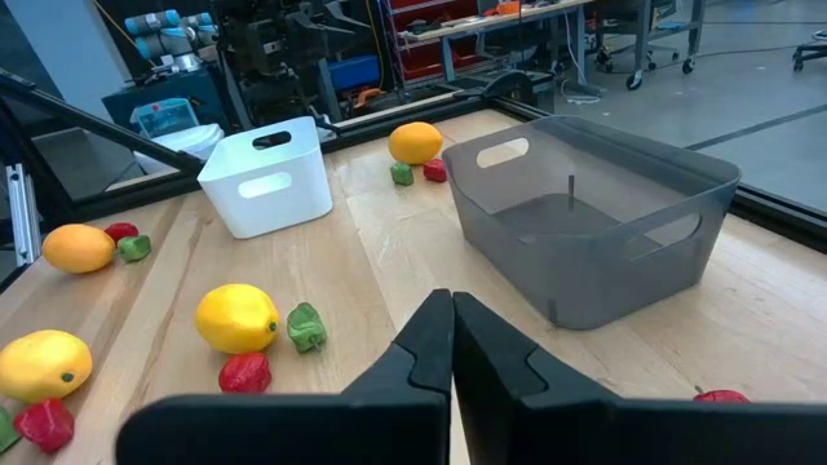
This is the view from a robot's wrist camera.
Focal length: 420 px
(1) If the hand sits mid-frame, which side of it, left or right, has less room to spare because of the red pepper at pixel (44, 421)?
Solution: left
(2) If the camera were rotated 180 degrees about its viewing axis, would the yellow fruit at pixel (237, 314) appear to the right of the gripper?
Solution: yes
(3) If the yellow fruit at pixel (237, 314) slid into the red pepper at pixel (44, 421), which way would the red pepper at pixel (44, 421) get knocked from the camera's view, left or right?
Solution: left
